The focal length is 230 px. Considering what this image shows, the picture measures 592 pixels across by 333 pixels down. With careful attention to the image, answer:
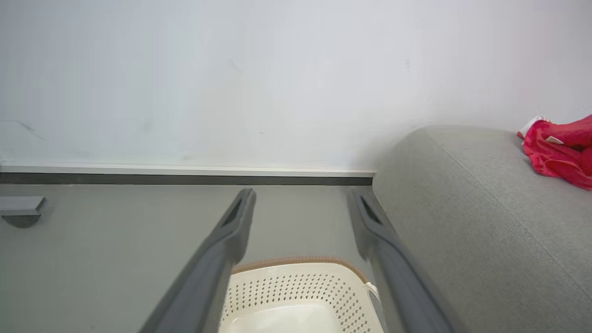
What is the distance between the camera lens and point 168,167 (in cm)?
65.2

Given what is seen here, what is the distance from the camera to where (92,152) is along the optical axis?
583 mm

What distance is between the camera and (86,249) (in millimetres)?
505

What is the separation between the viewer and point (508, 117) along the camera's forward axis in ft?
2.540

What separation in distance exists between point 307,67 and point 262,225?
17.20 inches

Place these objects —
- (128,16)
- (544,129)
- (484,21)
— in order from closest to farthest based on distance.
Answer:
(128,16)
(544,129)
(484,21)

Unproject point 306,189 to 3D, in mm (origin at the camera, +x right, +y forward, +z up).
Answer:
(36, 792, -45)

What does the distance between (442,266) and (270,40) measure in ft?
1.950

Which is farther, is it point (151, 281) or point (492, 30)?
point (492, 30)

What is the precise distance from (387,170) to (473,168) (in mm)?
204

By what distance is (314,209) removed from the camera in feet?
2.402

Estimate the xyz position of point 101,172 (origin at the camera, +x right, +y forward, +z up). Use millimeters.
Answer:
(-542, 610, 11)

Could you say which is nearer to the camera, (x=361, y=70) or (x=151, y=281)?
(x=151, y=281)

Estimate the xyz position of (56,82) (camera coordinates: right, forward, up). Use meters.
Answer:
(-0.518, 0.459, 0.205)

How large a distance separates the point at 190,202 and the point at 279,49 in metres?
0.480

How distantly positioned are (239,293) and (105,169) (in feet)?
1.703

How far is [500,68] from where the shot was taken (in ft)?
2.074

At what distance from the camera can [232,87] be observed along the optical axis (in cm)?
54.1

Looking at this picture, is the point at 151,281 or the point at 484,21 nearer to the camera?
the point at 151,281

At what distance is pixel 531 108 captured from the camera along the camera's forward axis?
2.499ft

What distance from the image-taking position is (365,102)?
634mm

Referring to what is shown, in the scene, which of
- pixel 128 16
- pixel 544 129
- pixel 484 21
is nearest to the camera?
pixel 128 16

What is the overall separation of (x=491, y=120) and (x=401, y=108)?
0.381m
